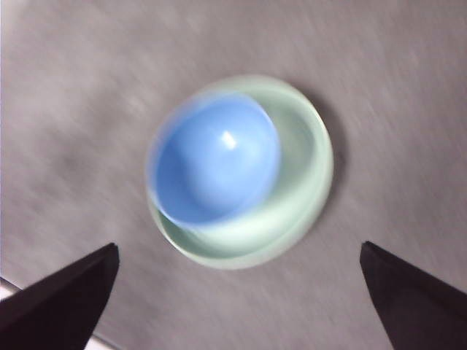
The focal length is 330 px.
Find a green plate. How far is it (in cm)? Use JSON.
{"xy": [255, 237], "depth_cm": 33.1}
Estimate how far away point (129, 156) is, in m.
0.431
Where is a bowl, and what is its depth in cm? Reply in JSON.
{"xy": [214, 160], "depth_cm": 36.9}
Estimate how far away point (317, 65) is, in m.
0.357
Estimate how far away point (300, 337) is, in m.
0.289
